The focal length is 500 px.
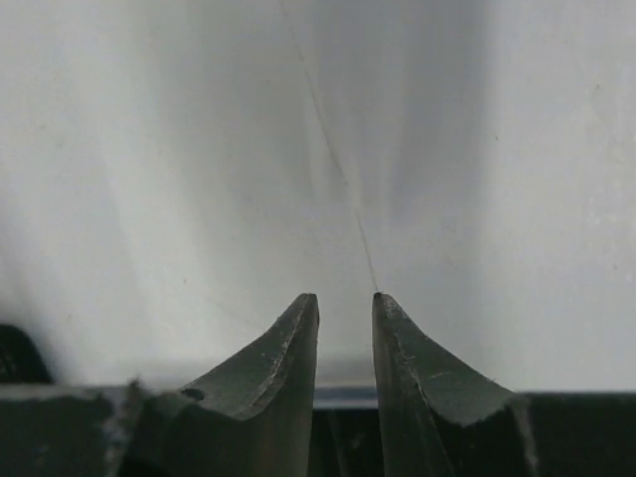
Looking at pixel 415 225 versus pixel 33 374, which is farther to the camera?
pixel 33 374

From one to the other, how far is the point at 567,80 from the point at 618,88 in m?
0.014

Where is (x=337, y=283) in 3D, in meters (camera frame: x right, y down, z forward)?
(0.007, 0.016, 0.185)

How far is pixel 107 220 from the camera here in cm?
21.4

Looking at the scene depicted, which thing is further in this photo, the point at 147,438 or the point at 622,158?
the point at 622,158

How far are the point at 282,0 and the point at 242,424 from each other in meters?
0.143

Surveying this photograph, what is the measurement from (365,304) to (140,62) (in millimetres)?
119

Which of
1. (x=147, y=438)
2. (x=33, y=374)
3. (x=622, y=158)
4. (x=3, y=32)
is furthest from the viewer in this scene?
(x=33, y=374)

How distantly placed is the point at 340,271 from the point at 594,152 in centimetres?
9.3

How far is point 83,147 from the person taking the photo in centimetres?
20.4

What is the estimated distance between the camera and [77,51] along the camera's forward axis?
0.188 meters

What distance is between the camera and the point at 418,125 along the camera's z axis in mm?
153

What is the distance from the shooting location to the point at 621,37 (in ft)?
0.412

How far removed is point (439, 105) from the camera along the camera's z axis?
0.149 meters

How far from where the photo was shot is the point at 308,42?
0.512 ft

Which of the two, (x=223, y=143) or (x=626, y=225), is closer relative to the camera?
(x=626, y=225)

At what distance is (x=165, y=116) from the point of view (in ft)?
0.607

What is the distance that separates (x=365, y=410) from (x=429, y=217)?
0.284ft

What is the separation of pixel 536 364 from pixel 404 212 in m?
0.071

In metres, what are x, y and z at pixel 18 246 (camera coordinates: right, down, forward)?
(-0.143, 0.004, 0.241)

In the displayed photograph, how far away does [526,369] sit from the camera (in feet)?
0.559

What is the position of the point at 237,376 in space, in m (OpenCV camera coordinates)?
(-0.014, 0.023, 0.085)

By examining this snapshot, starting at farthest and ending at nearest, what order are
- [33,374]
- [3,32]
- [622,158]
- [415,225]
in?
[33,374] > [3,32] > [415,225] > [622,158]
